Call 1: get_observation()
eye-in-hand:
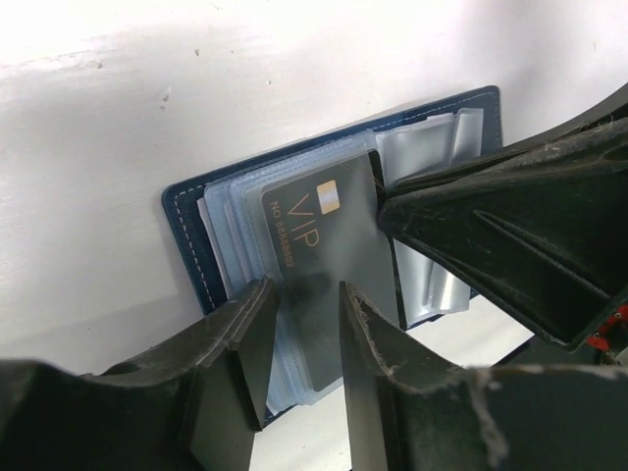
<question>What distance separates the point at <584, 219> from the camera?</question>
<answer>about 13.3 cm</answer>
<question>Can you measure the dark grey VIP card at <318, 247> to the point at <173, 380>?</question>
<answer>about 10.4 cm</answer>
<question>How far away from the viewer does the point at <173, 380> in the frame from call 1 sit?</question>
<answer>about 6.0 cm</answer>
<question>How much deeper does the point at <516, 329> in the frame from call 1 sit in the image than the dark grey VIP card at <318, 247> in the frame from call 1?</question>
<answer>about 12.0 cm</answer>
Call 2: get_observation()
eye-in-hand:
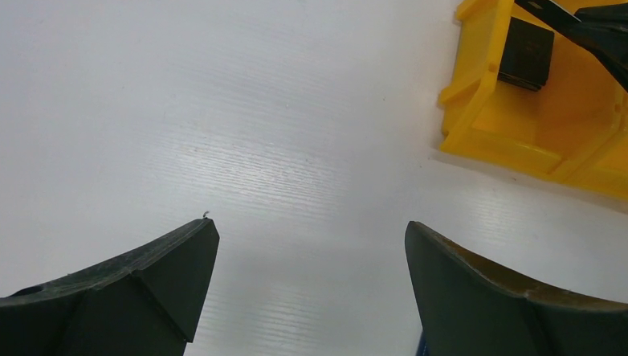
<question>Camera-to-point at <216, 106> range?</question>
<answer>about 30.0 cm</answer>
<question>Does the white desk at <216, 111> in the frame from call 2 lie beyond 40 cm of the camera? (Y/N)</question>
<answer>N</answer>
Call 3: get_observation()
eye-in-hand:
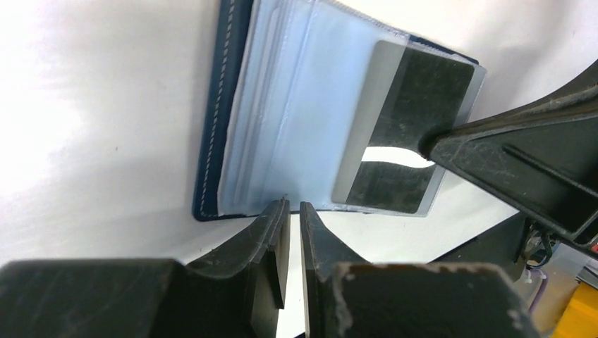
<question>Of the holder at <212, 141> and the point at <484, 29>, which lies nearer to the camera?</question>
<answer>the holder at <212, 141></answer>
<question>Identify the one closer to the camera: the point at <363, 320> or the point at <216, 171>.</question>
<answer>the point at <363, 320></answer>
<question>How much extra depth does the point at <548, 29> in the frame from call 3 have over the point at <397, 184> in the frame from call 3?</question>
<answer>about 4.9 cm</answer>
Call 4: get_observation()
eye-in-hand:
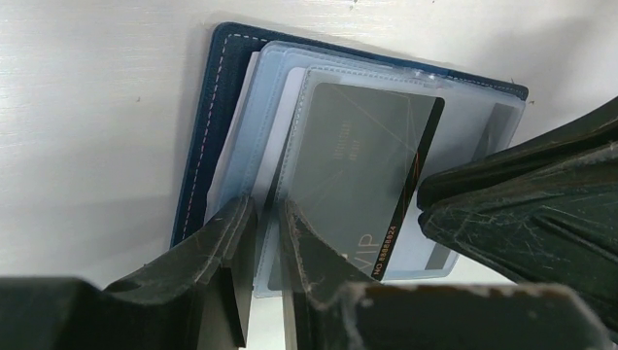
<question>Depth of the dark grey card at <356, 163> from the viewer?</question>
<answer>about 16.4 cm</answer>
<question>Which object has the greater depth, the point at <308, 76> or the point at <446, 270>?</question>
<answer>the point at <446, 270></answer>
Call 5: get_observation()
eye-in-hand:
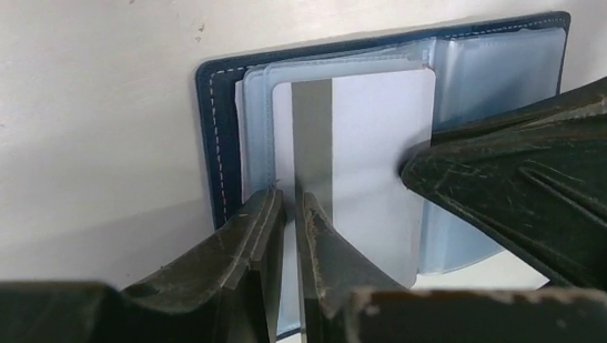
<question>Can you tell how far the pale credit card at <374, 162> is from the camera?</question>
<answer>about 16.0 cm</answer>
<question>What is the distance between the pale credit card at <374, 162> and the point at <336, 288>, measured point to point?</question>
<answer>about 8.9 cm</answer>
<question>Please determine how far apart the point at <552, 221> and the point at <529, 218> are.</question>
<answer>about 0.6 cm</answer>
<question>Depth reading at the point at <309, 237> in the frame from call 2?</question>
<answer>about 30.0 cm</answer>
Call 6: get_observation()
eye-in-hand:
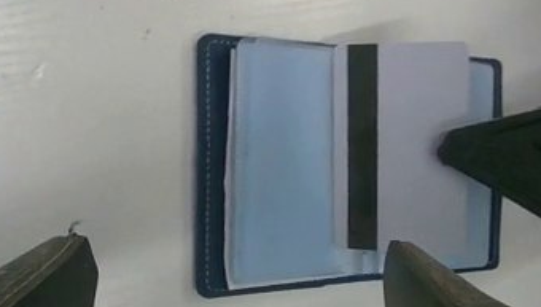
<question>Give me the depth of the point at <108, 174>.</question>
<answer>about 25.6 cm</answer>
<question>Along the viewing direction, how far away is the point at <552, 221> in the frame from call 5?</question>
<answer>about 15.1 cm</answer>
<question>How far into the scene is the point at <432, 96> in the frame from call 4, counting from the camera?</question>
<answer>about 16.9 cm</answer>
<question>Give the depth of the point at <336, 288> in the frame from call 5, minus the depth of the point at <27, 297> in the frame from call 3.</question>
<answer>4.5 cm</answer>
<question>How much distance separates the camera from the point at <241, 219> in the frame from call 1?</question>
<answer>about 14.3 cm</answer>
